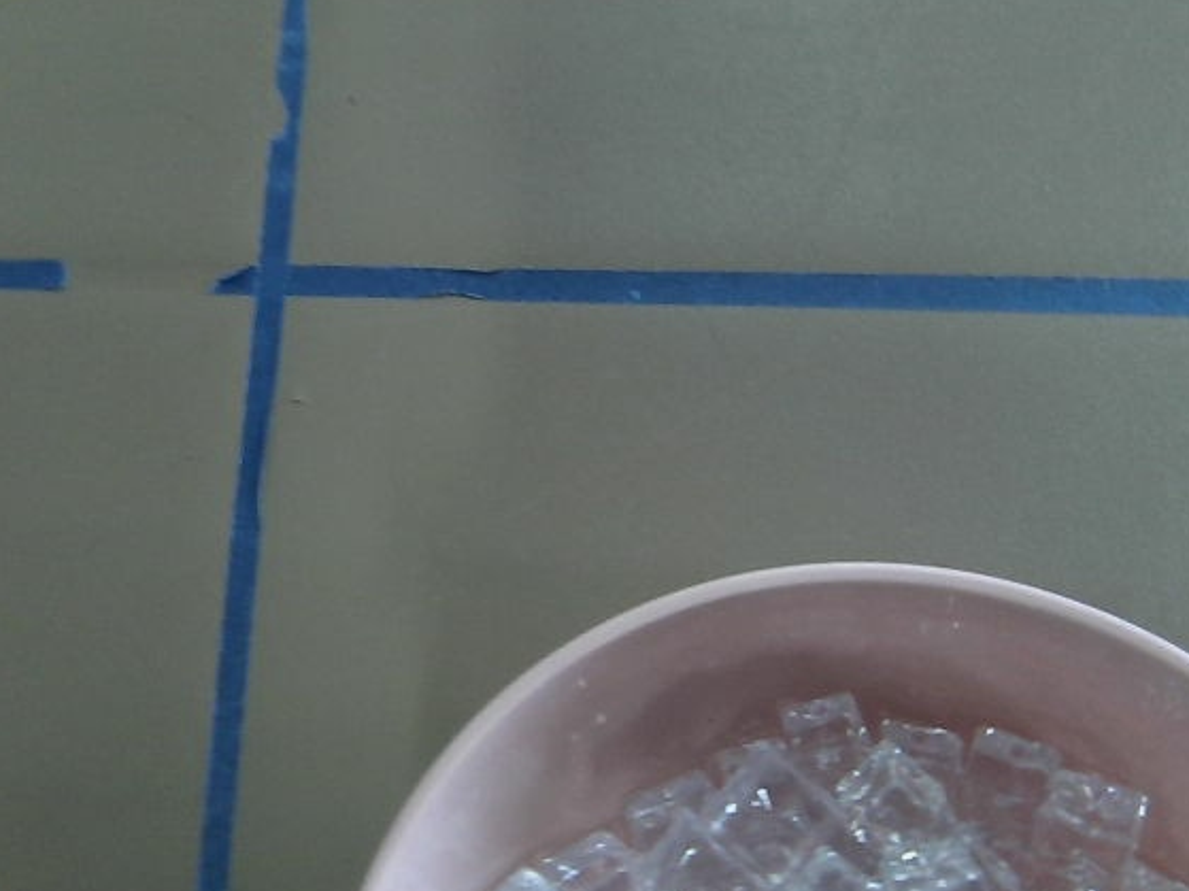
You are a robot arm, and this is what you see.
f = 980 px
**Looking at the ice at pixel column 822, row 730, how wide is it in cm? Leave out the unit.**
1.8

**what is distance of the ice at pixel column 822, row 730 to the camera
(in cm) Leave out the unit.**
24.2

